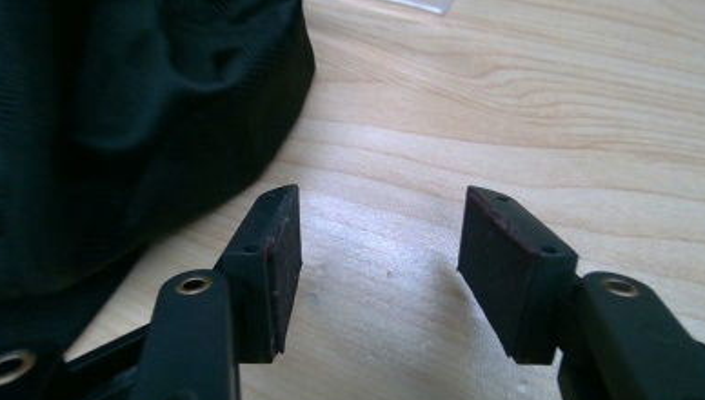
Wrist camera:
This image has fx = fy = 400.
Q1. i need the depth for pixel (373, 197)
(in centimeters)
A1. 13.3

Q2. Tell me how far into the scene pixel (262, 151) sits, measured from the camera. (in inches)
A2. 5.2

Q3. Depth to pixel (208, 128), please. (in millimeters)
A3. 104

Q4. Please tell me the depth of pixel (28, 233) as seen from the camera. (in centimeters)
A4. 8.2

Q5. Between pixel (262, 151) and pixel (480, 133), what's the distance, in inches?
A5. 3.1

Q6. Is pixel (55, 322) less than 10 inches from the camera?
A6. yes

